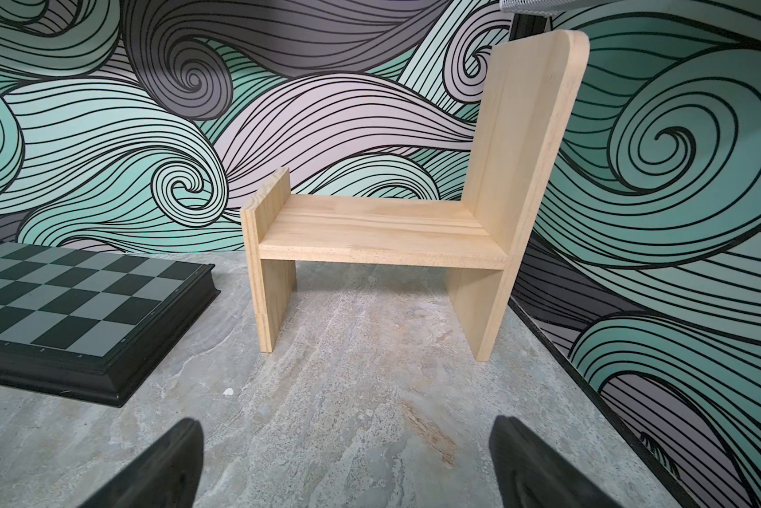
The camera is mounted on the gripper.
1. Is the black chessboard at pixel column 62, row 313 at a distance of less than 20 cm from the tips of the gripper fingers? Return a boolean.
false
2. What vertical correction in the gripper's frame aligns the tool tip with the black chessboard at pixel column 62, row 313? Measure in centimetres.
down by 7.9
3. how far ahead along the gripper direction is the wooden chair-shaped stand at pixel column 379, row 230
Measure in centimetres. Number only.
20.3
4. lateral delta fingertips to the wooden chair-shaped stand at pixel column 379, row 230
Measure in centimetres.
right by 3.2
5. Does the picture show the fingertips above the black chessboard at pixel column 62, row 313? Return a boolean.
false
